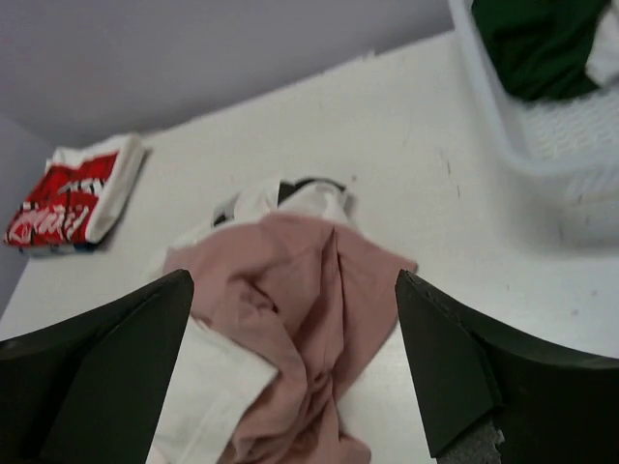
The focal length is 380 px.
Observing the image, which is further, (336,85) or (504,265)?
(336,85)

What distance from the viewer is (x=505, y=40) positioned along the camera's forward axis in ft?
1.272

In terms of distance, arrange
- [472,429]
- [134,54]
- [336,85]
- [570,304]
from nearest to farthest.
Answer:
[472,429], [570,304], [336,85], [134,54]

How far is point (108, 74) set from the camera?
0.678m

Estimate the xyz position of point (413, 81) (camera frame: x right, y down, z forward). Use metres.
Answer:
(0.137, -0.207, 0.499)

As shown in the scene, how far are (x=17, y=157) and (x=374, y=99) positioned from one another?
2.571 feet

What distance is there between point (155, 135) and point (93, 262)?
27.9cm

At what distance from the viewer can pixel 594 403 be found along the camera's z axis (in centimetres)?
5.0

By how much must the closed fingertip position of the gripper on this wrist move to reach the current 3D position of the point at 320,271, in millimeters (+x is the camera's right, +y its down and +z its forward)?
(17, 15, 210)

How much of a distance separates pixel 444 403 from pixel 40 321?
2.462ft

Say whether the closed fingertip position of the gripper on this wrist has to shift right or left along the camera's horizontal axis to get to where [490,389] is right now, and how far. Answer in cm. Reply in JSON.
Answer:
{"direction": "right", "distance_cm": 4.2}

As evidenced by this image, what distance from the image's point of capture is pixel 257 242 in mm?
359

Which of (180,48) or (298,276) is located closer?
(298,276)

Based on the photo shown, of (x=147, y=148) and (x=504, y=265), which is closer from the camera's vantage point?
(x=504, y=265)

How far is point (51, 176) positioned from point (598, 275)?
2.985 ft

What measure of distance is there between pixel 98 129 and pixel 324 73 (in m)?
0.529

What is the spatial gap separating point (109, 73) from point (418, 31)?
0.534 meters

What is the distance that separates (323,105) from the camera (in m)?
0.562

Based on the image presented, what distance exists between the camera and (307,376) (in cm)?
33.0

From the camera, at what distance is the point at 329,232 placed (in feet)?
1.237

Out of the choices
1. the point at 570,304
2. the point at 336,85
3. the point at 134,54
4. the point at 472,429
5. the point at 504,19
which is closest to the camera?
the point at 472,429

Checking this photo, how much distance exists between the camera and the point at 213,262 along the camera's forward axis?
1.196 ft

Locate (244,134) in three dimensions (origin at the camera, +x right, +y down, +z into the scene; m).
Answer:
(-0.108, -0.169, 0.621)

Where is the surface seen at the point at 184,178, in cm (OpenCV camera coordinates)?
(-21.3, -10.1, 64.3)

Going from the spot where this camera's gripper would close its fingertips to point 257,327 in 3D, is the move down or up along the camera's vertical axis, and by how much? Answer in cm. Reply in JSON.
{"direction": "down", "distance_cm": 5.6}

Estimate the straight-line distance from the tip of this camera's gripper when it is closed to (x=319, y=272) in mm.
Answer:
209

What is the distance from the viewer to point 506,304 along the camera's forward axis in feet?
1.063
